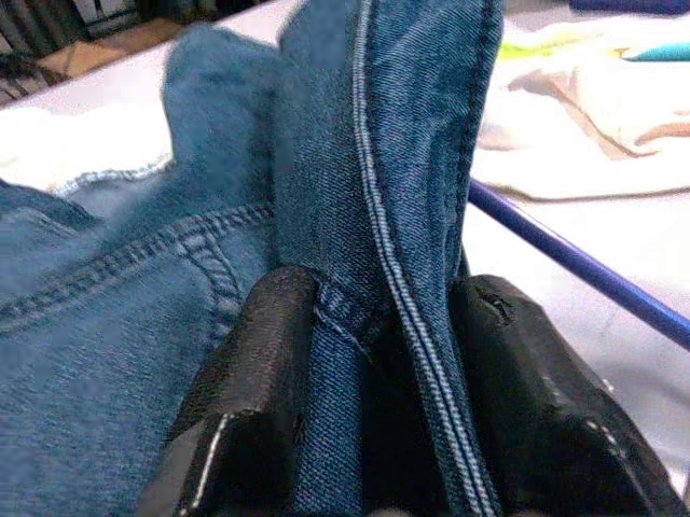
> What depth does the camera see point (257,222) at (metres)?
0.126 metres.
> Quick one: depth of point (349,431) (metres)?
0.078 metres.
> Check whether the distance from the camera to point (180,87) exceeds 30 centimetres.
No.
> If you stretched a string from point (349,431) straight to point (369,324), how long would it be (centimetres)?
2.0 centimetres.
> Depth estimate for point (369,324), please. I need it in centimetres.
8.6 centimetres.
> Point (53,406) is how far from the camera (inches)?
3.7 inches.
